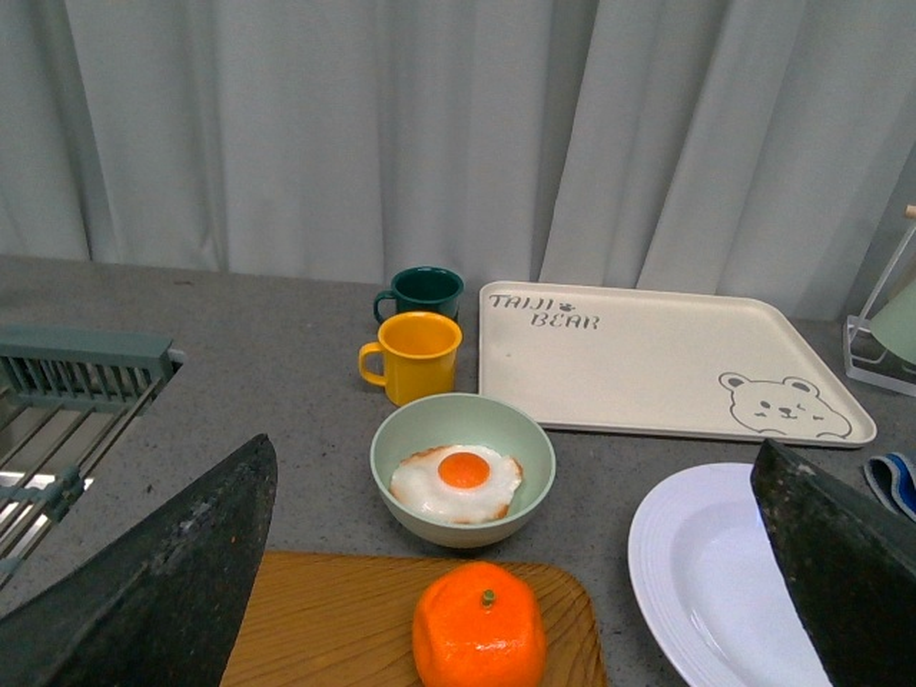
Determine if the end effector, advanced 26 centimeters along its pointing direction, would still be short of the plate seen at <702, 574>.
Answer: No
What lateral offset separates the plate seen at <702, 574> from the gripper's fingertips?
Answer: Right by 16.1 centimeters
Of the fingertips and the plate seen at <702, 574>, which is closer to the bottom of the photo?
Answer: The plate seen at <702, 574>
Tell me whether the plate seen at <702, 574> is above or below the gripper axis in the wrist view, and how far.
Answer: Down by 26.6 centimeters
